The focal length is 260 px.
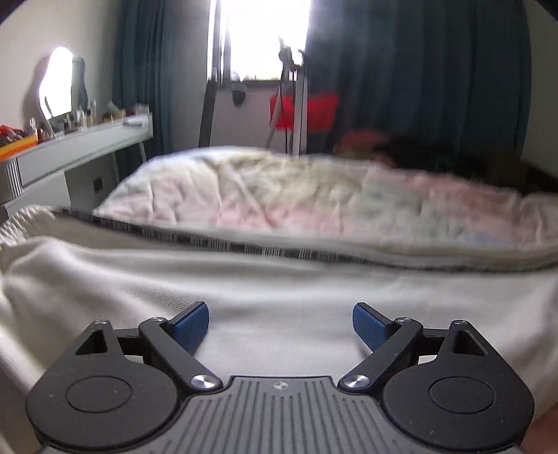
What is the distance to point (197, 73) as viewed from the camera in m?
1.471

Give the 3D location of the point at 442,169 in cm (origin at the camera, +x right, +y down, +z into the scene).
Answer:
(75.5, -34.4, 101.6)

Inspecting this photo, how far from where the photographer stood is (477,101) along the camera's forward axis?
3.543ft

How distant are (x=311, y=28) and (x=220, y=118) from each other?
2.805 ft

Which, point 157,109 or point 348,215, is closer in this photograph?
point 348,215

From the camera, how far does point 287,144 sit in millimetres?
1223

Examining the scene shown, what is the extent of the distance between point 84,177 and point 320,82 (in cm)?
162.6

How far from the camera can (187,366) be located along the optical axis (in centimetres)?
6.7

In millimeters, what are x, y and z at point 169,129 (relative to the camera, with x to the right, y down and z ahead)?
(-826, -830, 1635)

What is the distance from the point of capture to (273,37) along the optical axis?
1.333 meters

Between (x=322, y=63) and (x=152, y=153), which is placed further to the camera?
(x=152, y=153)

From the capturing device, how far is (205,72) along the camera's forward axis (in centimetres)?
146.4

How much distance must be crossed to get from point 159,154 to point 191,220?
65.78 inches

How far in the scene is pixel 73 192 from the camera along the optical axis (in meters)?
1.241

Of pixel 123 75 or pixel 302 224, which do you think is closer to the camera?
pixel 302 224

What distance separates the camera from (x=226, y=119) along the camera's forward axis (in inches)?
62.20

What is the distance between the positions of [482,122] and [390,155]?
807 millimetres

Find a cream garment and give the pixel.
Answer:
(279, 290)
